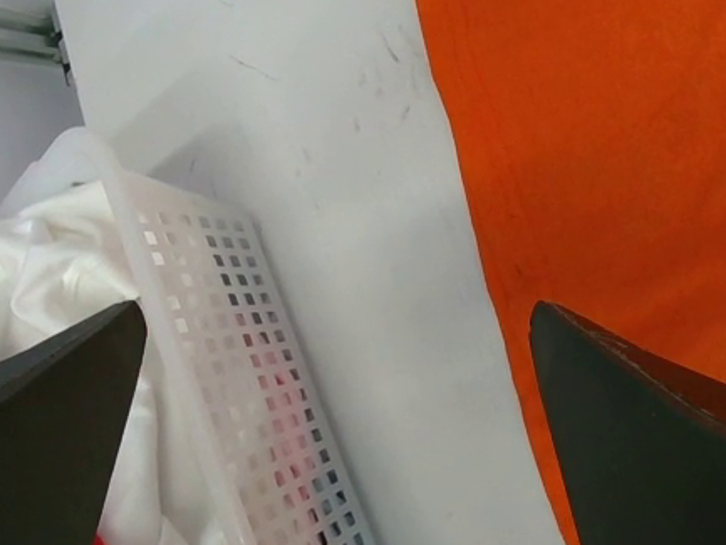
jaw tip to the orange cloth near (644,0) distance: 17.5 centimeters.
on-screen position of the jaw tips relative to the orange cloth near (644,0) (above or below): Below.
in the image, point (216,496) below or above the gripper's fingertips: Below.
